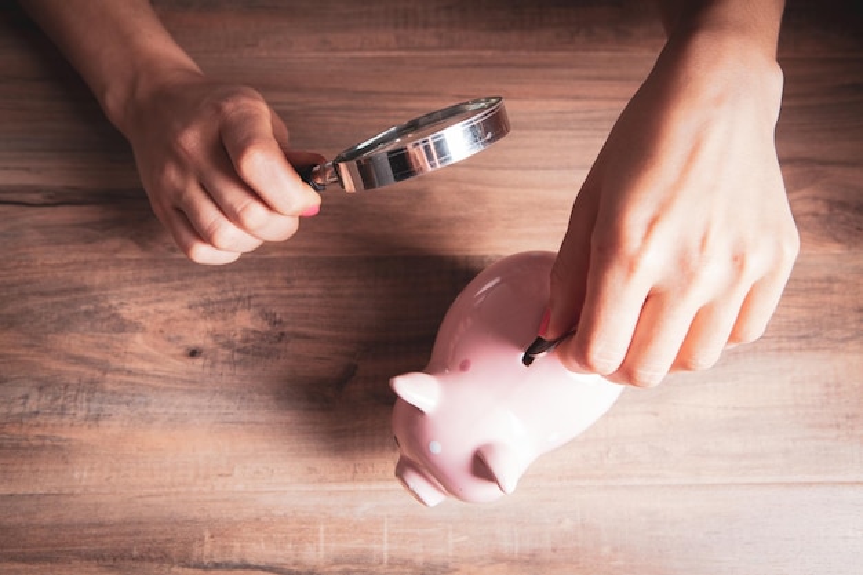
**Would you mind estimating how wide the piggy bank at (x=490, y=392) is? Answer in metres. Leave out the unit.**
0.077

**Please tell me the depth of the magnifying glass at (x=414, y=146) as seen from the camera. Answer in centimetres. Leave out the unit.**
51.4

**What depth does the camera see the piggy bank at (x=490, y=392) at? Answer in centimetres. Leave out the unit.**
57.5

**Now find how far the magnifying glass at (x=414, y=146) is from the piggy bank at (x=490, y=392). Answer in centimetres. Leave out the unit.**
12.7

